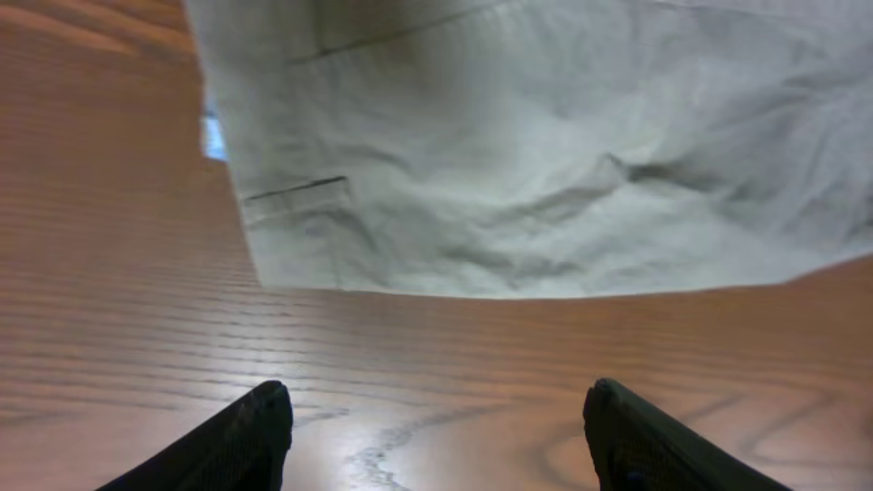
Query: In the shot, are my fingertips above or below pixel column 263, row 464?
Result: above
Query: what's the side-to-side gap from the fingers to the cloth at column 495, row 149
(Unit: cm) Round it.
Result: 3 to the right
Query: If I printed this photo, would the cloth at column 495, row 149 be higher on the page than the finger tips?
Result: yes
